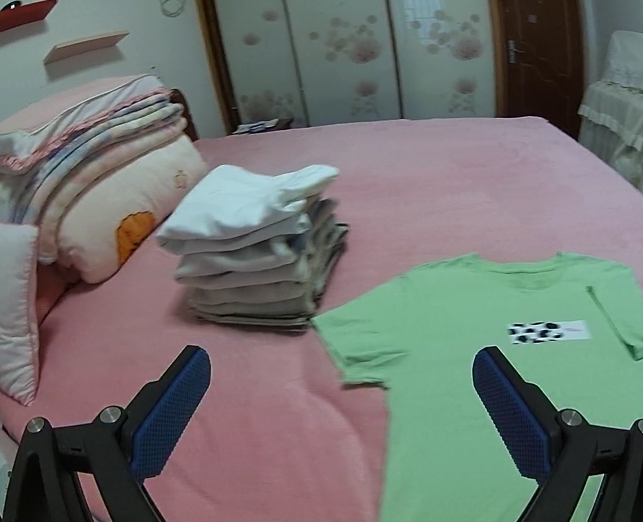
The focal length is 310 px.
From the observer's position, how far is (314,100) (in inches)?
80.77

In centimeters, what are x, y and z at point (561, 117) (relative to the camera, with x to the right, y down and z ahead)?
(216.8, -131.9, 201.4)

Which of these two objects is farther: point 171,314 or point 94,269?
point 94,269

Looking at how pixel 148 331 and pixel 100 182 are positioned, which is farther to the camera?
pixel 100 182

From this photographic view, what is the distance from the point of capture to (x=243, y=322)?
1.590ft

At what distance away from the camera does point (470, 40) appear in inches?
58.91

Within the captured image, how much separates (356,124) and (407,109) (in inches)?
28.38

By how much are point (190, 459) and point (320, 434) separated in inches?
6.64

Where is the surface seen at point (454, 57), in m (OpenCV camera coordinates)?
(0.853, -1.344, 1.606)

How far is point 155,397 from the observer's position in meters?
0.072

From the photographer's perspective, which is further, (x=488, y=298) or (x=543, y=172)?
(x=543, y=172)

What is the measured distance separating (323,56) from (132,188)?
5.629 ft

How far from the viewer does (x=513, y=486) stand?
209 mm

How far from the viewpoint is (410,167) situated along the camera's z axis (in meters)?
0.881

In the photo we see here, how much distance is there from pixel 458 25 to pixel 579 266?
190.3 cm

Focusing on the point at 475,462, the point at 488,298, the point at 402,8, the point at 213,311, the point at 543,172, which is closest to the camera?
the point at 475,462

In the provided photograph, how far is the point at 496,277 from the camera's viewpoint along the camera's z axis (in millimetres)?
450

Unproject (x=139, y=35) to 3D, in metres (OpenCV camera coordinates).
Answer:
(-1.113, -1.331, 1.269)

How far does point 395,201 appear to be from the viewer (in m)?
0.722

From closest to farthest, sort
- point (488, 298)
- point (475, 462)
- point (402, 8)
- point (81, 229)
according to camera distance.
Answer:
point (475, 462), point (488, 298), point (81, 229), point (402, 8)

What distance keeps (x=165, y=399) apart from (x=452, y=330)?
39.0 cm

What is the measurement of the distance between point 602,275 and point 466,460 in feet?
1.314

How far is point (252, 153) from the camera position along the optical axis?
134.1cm
